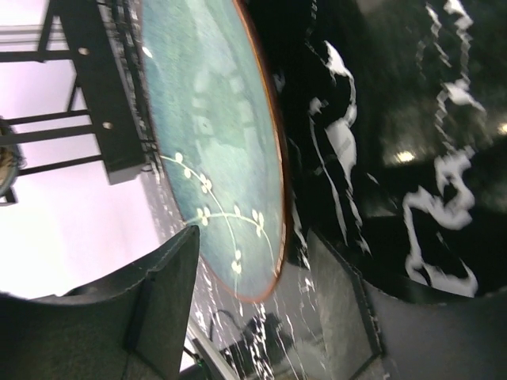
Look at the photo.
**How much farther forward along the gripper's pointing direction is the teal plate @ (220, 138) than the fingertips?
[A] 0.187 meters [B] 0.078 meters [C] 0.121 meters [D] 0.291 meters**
[B] 0.078 meters

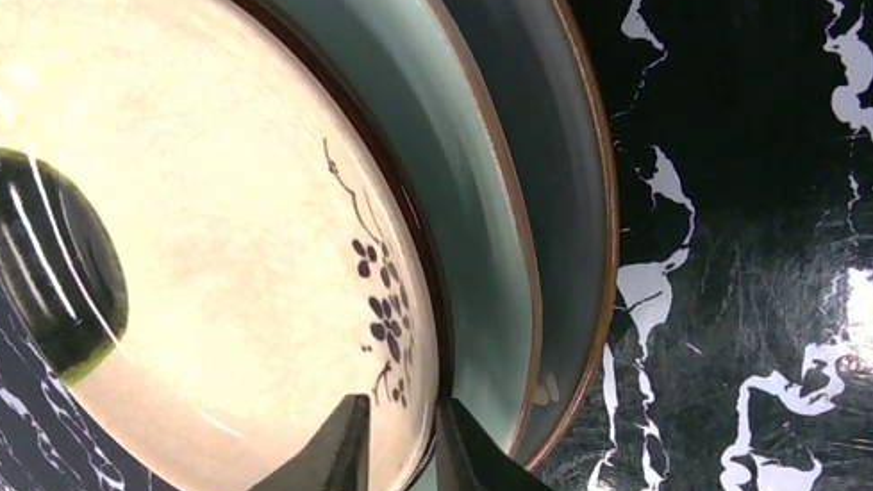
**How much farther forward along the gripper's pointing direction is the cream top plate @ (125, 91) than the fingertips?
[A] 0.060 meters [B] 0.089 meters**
[A] 0.060 meters

